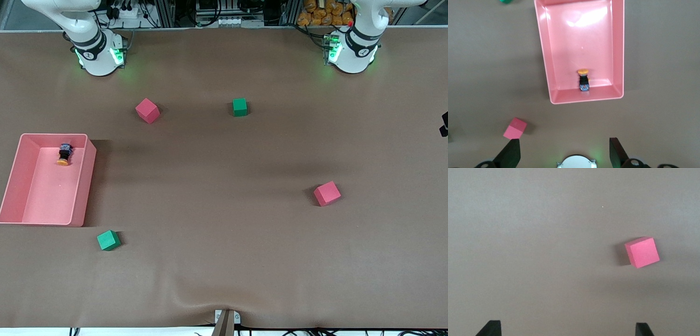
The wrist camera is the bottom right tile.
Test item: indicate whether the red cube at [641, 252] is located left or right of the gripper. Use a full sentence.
The lateral correction needed for the red cube at [641, 252] is to the right.
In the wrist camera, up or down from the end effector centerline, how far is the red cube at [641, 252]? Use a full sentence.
In the end effector frame, the vertical misalignment between the approach axis and the red cube at [641, 252] is 0.8 inches up.
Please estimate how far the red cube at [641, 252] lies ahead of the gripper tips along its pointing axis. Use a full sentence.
Projected onto the approach axis, the distance from the fingertips to the red cube at [641, 252] comes to 15.3 inches.
